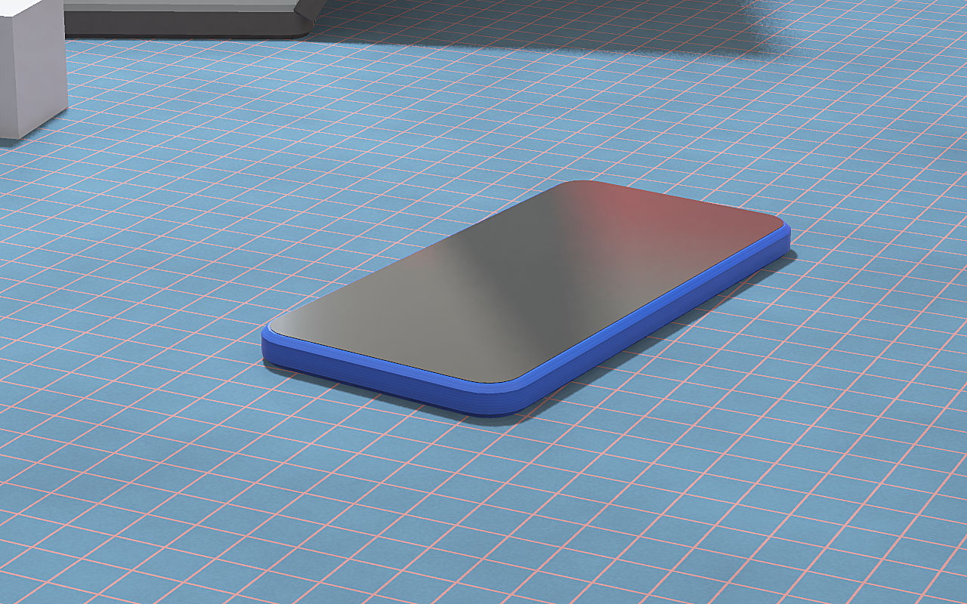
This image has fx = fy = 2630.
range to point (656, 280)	644 mm
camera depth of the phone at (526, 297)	632 mm
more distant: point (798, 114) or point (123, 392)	point (798, 114)
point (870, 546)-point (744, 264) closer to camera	point (870, 546)
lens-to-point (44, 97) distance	799 mm
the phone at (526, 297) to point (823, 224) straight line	116 mm
